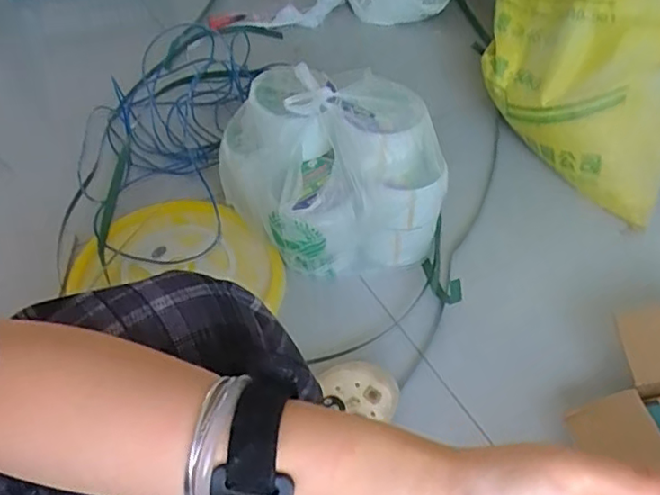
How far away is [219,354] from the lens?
0.345m

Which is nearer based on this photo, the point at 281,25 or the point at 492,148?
the point at 492,148

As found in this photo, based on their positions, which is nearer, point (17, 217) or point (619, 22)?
point (619, 22)

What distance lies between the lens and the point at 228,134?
0.986m

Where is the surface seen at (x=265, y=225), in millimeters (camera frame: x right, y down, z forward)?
(-95, -33, 881)

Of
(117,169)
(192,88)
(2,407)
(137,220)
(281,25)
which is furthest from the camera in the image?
(281,25)

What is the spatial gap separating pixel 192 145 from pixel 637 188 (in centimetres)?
84.1

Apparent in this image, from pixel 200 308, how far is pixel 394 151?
579 millimetres

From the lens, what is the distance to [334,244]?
3.017 feet

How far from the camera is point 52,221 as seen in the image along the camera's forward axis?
49.63 inches

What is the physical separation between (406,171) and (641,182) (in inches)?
19.48

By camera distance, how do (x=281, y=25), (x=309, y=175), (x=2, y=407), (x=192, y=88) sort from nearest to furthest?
(x=2, y=407)
(x=309, y=175)
(x=192, y=88)
(x=281, y=25)

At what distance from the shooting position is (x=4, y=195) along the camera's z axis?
1.224 m

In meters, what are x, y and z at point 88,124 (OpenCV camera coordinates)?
(-0.423, -0.215, 1.047)

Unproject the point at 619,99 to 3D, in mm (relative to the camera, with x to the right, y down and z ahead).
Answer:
(519, -266, 1072)

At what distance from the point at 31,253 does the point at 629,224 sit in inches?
48.55

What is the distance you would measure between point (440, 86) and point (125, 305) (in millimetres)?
1602

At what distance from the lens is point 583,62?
1.077 m

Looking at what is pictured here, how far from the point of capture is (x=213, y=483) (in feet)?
0.859

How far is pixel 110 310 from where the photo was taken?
340mm

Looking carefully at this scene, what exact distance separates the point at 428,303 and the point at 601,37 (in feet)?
1.893

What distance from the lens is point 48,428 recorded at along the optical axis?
0.851 feet

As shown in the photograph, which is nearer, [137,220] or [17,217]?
[137,220]
